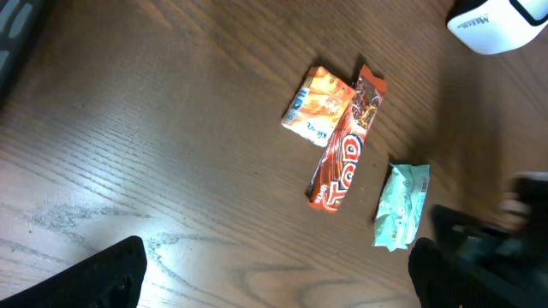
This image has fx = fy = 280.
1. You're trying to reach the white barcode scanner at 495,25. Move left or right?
right
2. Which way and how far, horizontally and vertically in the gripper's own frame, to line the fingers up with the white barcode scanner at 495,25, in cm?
right 24.8, then up 6.7
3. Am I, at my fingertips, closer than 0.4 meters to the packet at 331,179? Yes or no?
yes
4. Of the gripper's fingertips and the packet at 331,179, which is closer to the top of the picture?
the packet at 331,179
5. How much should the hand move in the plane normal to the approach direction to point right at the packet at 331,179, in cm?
right 6.7, then down 10.0
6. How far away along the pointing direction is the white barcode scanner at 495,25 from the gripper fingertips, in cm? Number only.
27.4
